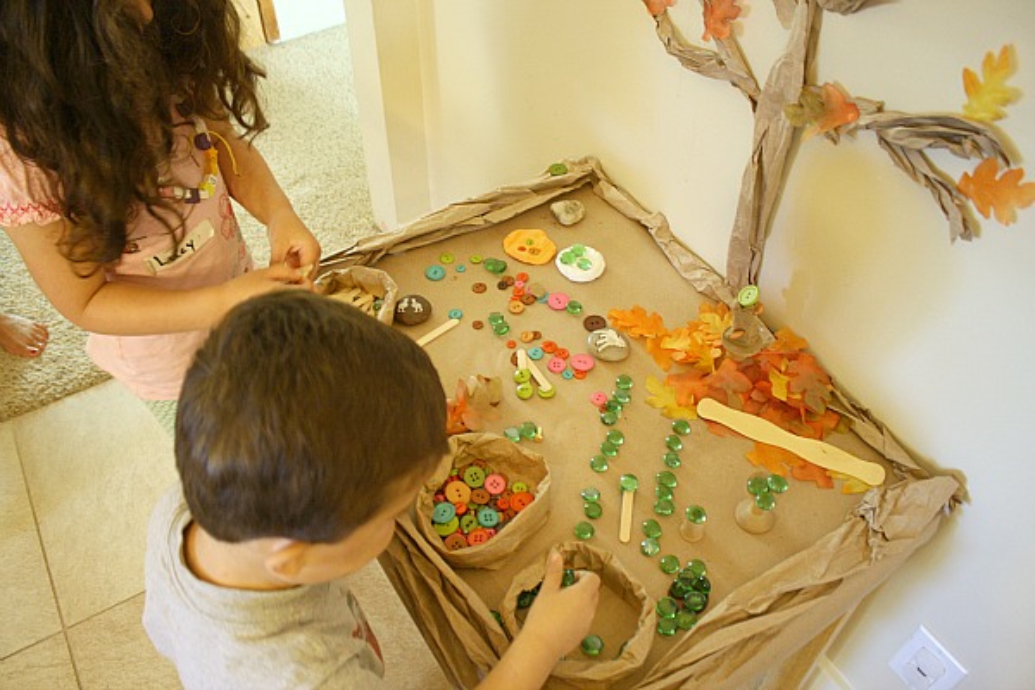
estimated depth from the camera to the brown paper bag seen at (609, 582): 0.90 m.
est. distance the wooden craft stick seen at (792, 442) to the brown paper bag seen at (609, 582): 0.24 m.
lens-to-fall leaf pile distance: 1.03 m.
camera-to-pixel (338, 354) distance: 0.68 m.
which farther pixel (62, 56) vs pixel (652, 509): Pixel (652, 509).
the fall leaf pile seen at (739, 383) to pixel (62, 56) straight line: 0.71 m.
